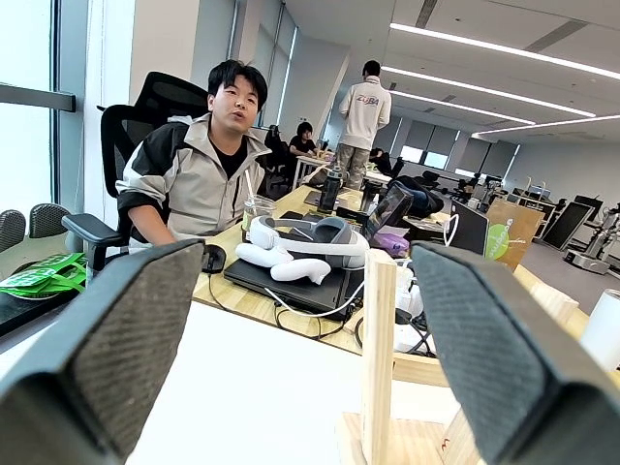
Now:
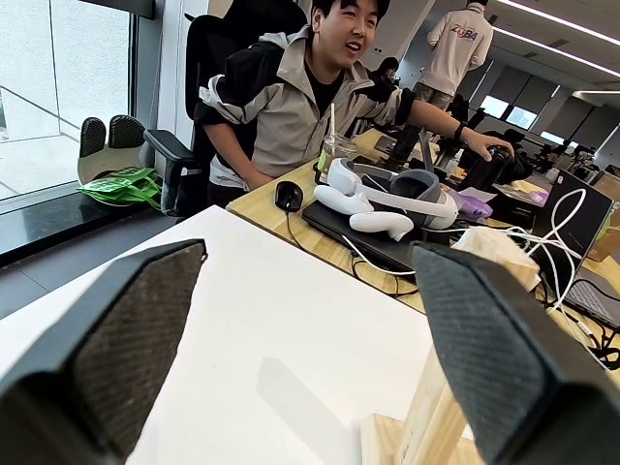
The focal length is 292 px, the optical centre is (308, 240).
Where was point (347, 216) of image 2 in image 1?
[268, 269]
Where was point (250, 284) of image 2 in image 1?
hidden
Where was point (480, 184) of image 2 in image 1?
[392, 222]
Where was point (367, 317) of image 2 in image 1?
[288, 364]
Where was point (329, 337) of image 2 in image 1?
[245, 394]
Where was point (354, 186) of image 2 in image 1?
[272, 240]
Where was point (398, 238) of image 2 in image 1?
[319, 281]
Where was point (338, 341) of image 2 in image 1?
[254, 396]
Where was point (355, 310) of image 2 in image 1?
[275, 360]
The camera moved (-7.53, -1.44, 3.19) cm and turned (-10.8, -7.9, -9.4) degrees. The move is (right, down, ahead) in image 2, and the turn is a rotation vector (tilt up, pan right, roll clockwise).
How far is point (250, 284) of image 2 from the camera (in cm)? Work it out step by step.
In image 1: hidden, so can't triangulate
Depth ≈ 39.3 cm
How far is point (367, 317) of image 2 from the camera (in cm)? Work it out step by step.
In image 1: (288, 364)
Lens distortion: small
Corrected for the turn = (288, 364) rotated by (10.8, 7.9, 9.4) degrees = (314, 302)
Shift in x = 314 − 367 = -53 px
Pixels from centre = 314 − 308 = 6 px
Depth = (focal length × move right − pixels from centre × move ahead) / shift = (292 × (-7.53) − 6 × 3.19) / (-53) = (-2198.76 − 19.14) / (-53) = -2217.9 / (-53) = 41.8 cm
